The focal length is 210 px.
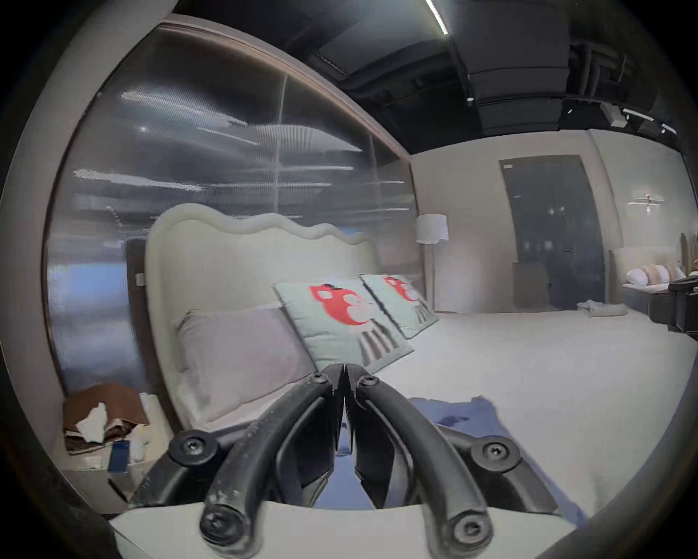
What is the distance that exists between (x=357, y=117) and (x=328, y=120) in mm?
634

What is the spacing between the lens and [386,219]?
2089 mm

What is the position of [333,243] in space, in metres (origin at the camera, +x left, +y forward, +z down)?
(0.105, 1.291, -0.224)

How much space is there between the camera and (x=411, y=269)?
248.8 centimetres

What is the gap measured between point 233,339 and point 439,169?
131.35 inches

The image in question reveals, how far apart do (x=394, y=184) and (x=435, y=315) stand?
1.85m

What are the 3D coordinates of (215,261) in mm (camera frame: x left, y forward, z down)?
(530, 708, -70)

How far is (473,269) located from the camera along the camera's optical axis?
2503 mm

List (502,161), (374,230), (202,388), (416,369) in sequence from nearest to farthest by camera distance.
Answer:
(202,388) < (416,369) < (374,230) < (502,161)

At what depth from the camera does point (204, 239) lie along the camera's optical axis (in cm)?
67.9

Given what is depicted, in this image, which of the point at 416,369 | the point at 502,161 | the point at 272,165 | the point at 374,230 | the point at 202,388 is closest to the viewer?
the point at 202,388

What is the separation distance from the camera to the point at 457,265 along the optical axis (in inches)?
103.67

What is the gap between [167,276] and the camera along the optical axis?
21.47 inches

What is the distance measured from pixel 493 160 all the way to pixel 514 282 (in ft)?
6.29

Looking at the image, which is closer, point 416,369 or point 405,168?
point 416,369

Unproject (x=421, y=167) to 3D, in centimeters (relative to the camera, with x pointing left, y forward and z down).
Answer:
(-114.9, 286.8, -177.1)

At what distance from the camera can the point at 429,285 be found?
113.60 inches

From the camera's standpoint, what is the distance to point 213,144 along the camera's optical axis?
0.72 meters

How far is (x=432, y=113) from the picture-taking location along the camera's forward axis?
2.60 meters

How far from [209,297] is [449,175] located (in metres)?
3.25

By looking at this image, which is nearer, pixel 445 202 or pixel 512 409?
pixel 512 409

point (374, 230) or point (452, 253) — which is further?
point (452, 253)

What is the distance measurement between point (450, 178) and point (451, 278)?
1497 mm
